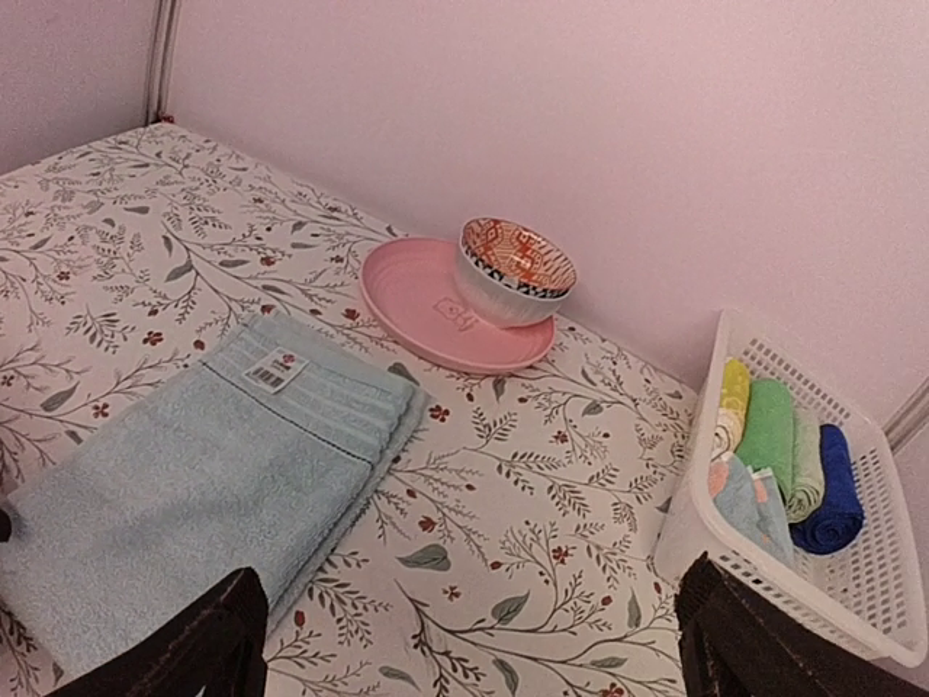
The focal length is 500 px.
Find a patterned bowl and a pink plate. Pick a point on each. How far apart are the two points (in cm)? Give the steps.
Patterned bowl: pixel (514, 254), depth ≈ 51.4 cm
Pink plate: pixel (408, 279), depth ≈ 49.8 cm
Offset across the image ≈ 11.3 cm
Depth offset = 51.4 - 49.8 = 1.6 cm
Straight-line distance = √(offset across the image² + depth offset²) = √(11.3² + 1.6²) = 11.4 cm
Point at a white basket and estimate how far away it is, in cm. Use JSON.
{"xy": [857, 596], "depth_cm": 31.3}
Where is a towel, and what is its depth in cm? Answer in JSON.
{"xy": [250, 463], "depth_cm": 29.0}
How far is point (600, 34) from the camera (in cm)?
41.4
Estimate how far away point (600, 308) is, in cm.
56.7
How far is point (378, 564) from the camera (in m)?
0.27
